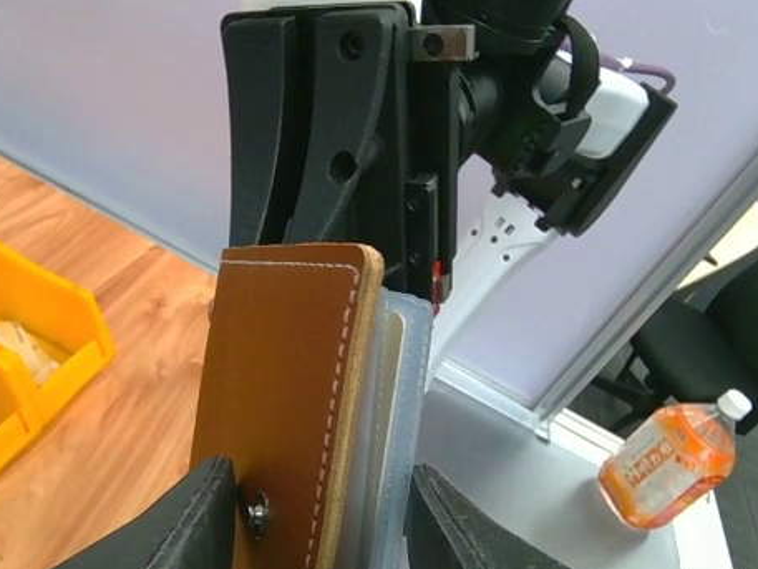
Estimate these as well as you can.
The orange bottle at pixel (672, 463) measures 10.1 centimetres across.
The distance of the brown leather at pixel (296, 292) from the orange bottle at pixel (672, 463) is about 81.2 centimetres.
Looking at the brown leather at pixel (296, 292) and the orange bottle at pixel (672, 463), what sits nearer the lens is the brown leather.
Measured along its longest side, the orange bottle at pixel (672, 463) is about 20.2 centimetres.
